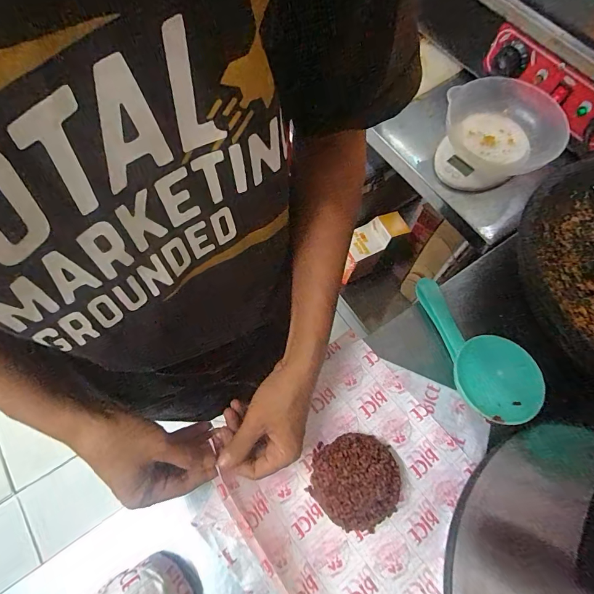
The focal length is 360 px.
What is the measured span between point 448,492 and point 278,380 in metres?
0.232

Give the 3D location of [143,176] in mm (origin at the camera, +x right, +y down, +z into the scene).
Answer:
(-92, -72, 216)

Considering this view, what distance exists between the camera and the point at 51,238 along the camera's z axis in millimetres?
209

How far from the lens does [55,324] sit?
253 millimetres

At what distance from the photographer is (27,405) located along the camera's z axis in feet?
0.993

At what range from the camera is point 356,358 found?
1.518 feet

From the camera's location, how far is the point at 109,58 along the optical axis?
0.163 m

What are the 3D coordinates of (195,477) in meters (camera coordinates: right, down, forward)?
(-0.099, 0.176, 0.353)

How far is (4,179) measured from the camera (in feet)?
0.572

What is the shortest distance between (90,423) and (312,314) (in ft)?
0.716

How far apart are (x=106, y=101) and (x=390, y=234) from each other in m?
1.108

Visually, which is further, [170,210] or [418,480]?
[418,480]

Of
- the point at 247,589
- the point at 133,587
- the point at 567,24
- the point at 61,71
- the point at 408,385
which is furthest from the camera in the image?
the point at 567,24

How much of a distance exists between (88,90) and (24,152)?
4.3 cm

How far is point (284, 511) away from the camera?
38.7 centimetres

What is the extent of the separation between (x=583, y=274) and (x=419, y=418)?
0.284 m

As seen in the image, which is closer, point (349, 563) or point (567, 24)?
point (349, 563)

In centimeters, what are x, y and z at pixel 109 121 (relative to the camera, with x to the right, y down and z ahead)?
(-9.5, -8.9, 18.3)

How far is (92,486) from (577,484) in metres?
1.334

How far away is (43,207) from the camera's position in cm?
19.5

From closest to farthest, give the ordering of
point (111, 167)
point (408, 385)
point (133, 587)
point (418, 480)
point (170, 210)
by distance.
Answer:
point (111, 167) → point (170, 210) → point (133, 587) → point (418, 480) → point (408, 385)

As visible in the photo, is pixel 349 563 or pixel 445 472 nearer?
pixel 349 563

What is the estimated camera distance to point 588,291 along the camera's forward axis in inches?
17.88
